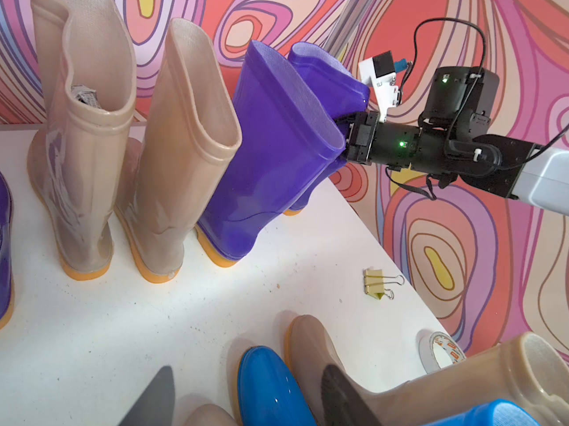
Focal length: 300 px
Which way should the gripper move sideways to line up with the glossy beige rubber boot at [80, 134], left or right? Answer: left
Would advancing the gripper 2 in along its pointing direction carry the fingertips beyond the point level with the glossy beige rubber boot? Reply YES or NO. Answer: NO
